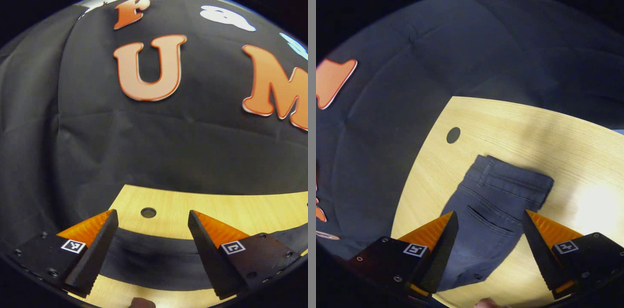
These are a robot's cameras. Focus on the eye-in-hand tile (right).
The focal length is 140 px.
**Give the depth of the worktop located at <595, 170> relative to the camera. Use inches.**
I'd estimate 6.3 inches.

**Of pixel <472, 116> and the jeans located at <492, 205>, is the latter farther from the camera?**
No

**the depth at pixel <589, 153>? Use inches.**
I'd say 6.9 inches.

